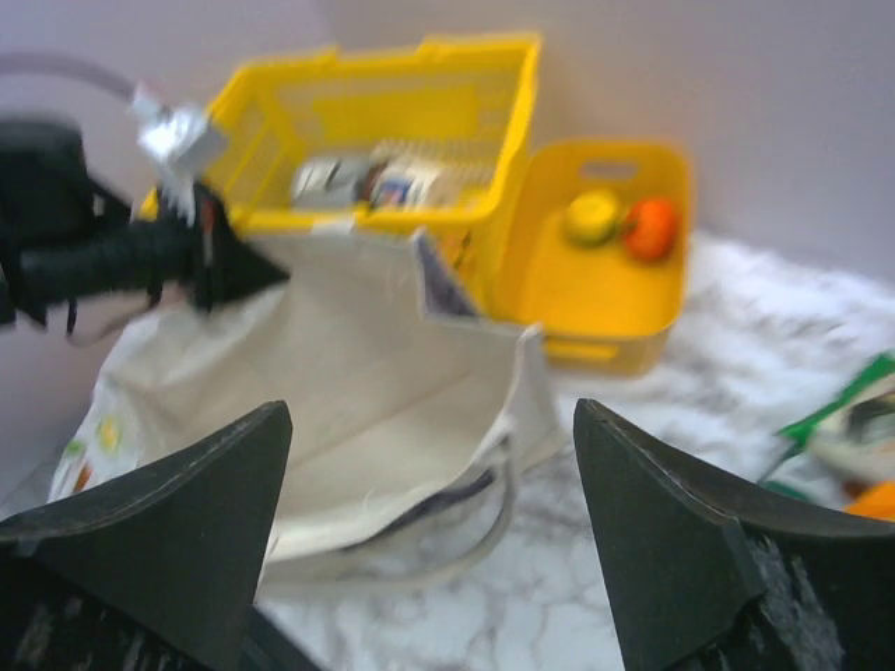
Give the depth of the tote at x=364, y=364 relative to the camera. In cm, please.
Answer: 56.0 centimeters
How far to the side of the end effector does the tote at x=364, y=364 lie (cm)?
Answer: 8.0 centimeters to the left
